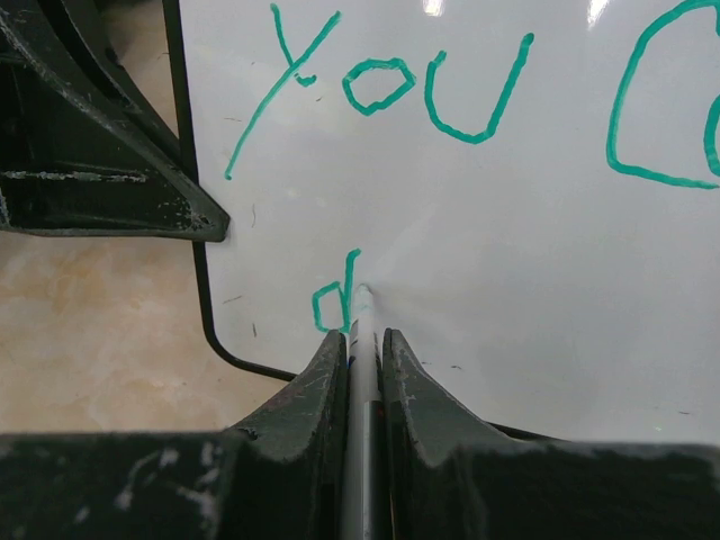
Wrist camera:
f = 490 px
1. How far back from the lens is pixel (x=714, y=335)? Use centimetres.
Pixel (x=714, y=335) sits about 17.3 centimetres away.
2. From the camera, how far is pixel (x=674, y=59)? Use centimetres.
The camera is 13.7 centimetres from pixel (x=674, y=59).
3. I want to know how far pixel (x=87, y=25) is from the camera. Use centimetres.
About 20.5 centimetres.
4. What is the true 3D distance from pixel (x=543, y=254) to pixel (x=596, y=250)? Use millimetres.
Looks like 18 millimetres.
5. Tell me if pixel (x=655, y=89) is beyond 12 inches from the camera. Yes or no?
No.
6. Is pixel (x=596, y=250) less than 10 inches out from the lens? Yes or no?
Yes.
